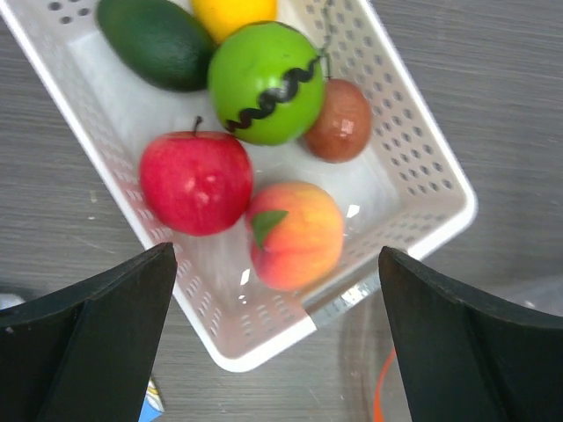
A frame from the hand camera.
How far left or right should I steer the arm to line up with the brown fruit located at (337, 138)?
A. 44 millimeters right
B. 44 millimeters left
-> A
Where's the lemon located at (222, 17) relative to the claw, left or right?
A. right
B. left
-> B
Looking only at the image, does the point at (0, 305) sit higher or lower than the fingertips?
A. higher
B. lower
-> B
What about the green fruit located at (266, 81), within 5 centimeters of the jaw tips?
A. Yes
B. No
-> B
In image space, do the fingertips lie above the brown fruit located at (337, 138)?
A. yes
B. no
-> B
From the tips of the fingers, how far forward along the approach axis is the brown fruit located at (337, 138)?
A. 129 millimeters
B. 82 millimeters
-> A
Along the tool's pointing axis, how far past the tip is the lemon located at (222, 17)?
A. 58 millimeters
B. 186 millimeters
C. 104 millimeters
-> B
